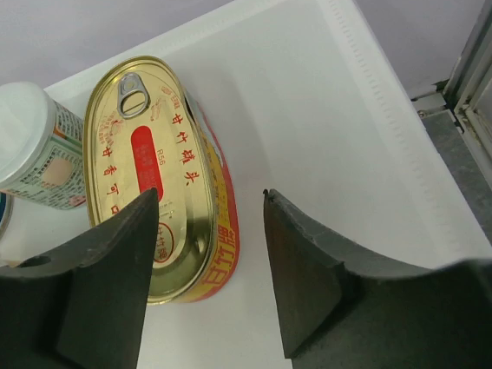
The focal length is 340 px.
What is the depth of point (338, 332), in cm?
6.6
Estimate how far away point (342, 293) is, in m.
0.063
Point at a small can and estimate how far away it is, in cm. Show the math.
Pixel: (149, 138)
Opposite edges: (87, 195), (226, 167)
Size in the image = √((226 − 87)² + (195 − 167)²) = 142 px
Physical size ≈ 8.0 cm
Distance = focal length × physical size ÷ size in the image = 340 × 8.0 ÷ 142 = 19.2 cm
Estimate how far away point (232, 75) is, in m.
0.231
